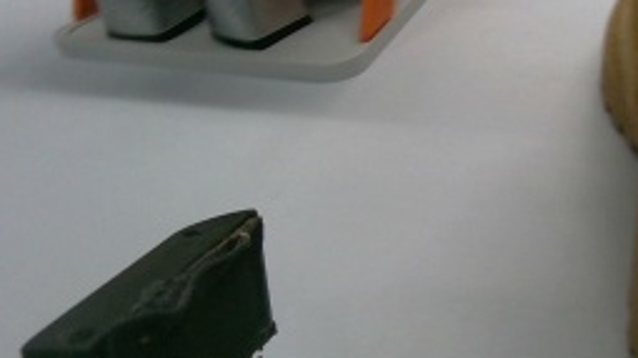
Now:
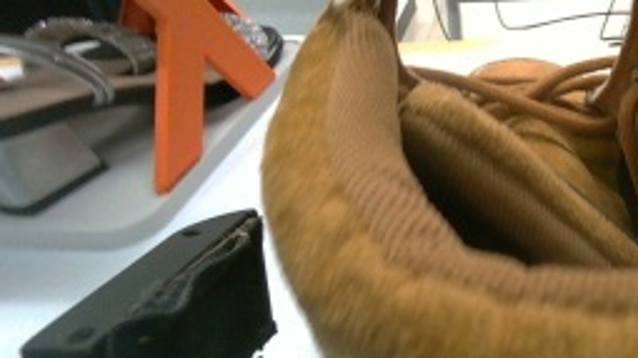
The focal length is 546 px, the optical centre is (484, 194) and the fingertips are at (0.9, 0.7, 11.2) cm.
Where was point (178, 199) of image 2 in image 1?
[374, 50]
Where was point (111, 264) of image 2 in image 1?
[324, 94]
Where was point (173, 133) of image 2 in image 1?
out of view
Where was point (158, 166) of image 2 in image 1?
[364, 18]
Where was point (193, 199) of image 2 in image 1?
[384, 52]
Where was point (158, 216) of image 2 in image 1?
[360, 60]
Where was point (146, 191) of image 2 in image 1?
[348, 40]
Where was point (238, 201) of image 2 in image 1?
[425, 57]
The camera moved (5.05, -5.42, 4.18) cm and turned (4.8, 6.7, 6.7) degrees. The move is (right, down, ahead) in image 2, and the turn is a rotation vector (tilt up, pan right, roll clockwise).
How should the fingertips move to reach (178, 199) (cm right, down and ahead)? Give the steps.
In image 1: (374, 50)
Lens distortion: small
Without the rotation = (374, 50) rotated by (-4.8, -6.7, -6.7) degrees = (294, 112)
Shift in x = 294 - 178 = 116 px
Pixels from centre = 294 - 484 = -190 px
Depth = (focal length · move right - pixels from centre · move ahead) / shift = (546 · 5.05 - (-190) · 4.18) / 116 = (2757.3 - (-794.2)) / 116 = 3551.5 / 116 = 30.6 cm
Right of the camera ≈ -17.3 cm
Down from the camera ≈ 0.3 cm
From the fingertips = (right, down, depth) - fingertips = (-17.3, 0.3, 30.6) - (0.9, 0.7, 11.2) = (-18.2, -0.4, 19.4) cm
Is that point where the fingertips would close? no
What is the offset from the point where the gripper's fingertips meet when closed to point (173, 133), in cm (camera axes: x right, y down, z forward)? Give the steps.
In image 1: out of view, so can't triangulate
Depth by eye ≈ 29.5 cm
Right of the camera = (x - centre x) · depth / focal length = (173 - 484) · 29.5 / 546 = -16.8 cm
Down from the camera = (y - centre y) · depth / focal length = (133 - 194) · 29.5 / 546 = -3.3 cm
From the fingertips = (right, down, depth) - fingertips = (-16.8, -3.3, 29.5) - (0.9, 0.7, 11.2) = (-17.7, -4.0, 18.3) cm
Is that point where the fingertips would close? no
